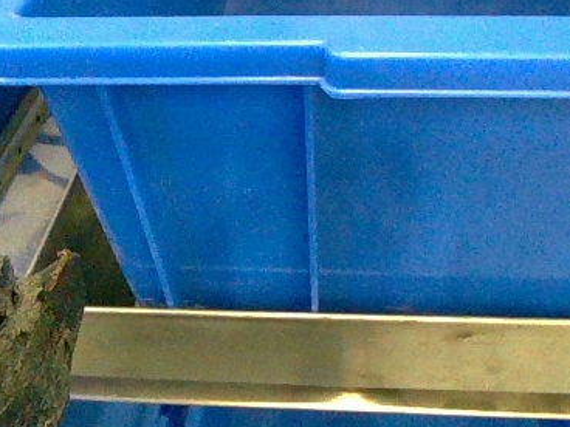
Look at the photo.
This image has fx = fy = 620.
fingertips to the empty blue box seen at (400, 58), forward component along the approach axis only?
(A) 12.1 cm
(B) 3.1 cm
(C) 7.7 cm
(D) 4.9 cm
(C) 7.7 cm
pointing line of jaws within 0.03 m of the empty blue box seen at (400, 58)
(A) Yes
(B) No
(A) Yes
